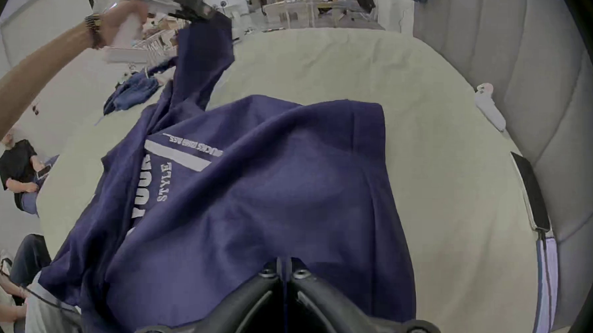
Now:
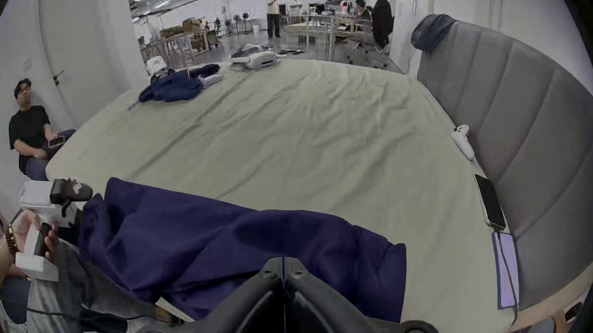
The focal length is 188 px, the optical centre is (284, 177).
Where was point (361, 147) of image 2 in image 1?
hidden
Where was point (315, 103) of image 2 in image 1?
[283, 74]
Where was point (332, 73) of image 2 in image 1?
[310, 38]
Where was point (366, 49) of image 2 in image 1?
[352, 16]
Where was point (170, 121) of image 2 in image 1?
[123, 132]
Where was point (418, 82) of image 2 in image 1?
[416, 39]
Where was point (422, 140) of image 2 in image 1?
[437, 107]
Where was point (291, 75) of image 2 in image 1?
[259, 49]
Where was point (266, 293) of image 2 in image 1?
on the gripper
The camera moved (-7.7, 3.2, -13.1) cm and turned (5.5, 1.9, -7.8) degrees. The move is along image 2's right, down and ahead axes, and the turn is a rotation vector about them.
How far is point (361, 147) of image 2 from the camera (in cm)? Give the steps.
Match in image 1: hidden, so can't triangulate
Depth by eye ≈ 38.8 cm
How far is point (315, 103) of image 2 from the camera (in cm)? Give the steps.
Match in image 1: (283, 74)
Lens distortion: too large to triangulate
Depth by eye ≈ 52.8 cm
